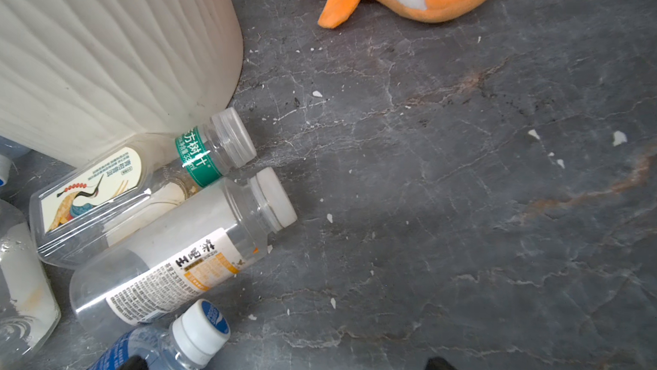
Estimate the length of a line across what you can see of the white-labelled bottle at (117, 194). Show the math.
Actual size ≈ 16.0 cm
Edges: (35, 242), (242, 122)
Size in pixels = √((242 − 35)² + (242 − 122)²) = 239 px
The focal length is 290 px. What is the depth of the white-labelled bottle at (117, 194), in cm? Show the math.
Distance from the camera = focal length × actual size ÷ size in pixels = 290 × 16.0 ÷ 239 = 19.4 cm
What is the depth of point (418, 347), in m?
0.18
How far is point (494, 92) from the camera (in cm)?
21.8
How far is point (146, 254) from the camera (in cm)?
17.9
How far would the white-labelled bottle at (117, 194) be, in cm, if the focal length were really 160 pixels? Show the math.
Distance from the camera = focal length × actual size ÷ size in pixels = 160 × 16.0 ÷ 239 = 10.7 cm
